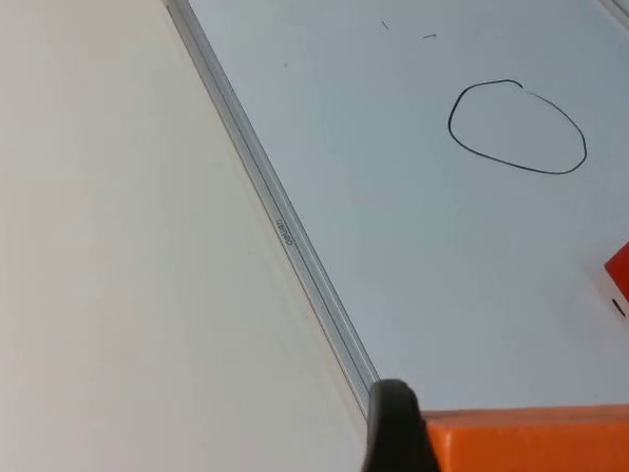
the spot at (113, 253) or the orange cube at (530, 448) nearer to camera The orange cube at (530, 448)
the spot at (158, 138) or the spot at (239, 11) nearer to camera The spot at (158, 138)
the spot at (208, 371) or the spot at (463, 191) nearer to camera The spot at (208, 371)
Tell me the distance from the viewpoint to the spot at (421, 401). Around 38.6 cm
